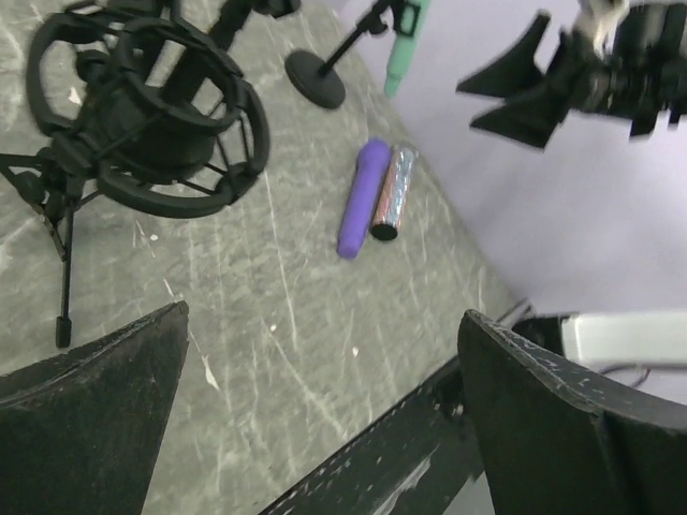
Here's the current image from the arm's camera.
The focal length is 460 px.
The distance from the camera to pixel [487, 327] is 12 centimeters.
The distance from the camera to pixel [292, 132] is 65 centimeters.
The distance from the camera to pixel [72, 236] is 38 centimeters.
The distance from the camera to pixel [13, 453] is 7 centimeters.
